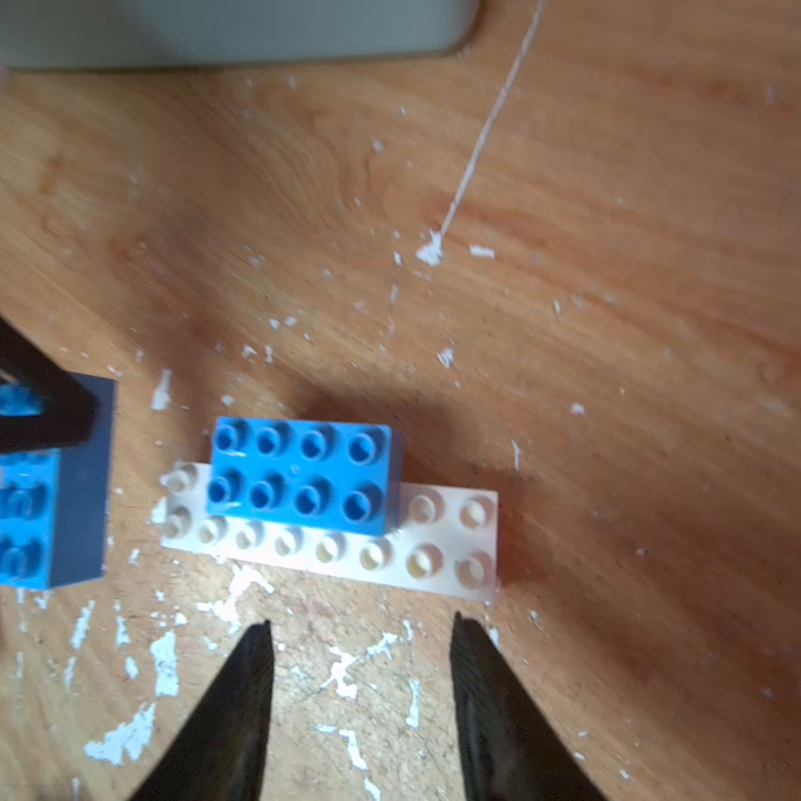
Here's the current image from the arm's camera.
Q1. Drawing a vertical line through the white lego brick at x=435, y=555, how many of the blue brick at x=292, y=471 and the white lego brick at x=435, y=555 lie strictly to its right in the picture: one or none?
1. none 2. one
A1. 1

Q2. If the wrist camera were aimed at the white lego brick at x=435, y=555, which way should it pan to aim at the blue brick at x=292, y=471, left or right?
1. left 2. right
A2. 1

